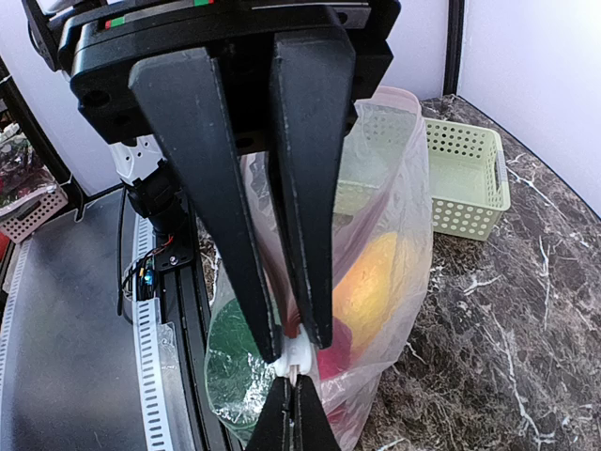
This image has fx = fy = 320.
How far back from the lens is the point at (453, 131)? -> around 523 mm
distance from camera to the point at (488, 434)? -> around 271 mm
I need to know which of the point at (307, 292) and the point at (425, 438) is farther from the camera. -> the point at (425, 438)
